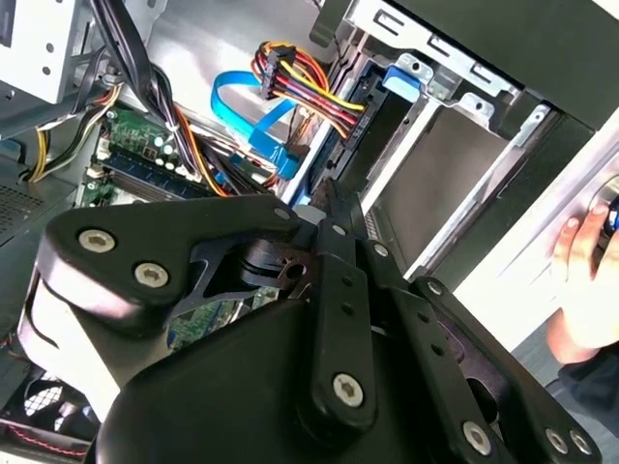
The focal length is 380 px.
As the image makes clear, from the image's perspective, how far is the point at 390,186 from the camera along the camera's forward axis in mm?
354

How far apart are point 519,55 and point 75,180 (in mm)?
365

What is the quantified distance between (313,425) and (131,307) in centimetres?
3.8

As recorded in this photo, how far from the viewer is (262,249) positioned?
11.4 centimetres

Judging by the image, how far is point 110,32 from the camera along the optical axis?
20.3 cm

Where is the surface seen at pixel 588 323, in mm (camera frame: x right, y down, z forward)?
(304, 103, 411)

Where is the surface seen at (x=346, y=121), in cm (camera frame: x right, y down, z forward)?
(1.8, -5.0, 17.9)

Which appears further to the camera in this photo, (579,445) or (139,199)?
(139,199)

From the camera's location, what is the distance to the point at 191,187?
33.4 centimetres

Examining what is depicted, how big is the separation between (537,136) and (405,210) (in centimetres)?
13.7

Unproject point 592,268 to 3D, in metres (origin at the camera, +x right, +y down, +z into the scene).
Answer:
(0.273, 0.038, 0.364)

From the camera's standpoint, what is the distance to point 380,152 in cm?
19.3

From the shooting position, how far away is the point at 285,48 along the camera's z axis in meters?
0.174

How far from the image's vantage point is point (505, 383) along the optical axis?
0.318 ft

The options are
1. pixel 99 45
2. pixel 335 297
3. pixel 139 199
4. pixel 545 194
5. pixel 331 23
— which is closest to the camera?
pixel 335 297

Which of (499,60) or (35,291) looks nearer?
(35,291)

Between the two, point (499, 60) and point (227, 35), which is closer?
point (499, 60)

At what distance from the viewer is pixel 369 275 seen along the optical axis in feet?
0.384

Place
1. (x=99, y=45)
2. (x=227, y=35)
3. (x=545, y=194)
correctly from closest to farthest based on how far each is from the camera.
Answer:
(x=545, y=194), (x=99, y=45), (x=227, y=35)

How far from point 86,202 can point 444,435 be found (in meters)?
0.376

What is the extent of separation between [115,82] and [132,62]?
0.090 meters

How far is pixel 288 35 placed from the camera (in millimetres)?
303

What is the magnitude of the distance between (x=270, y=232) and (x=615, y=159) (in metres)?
0.390
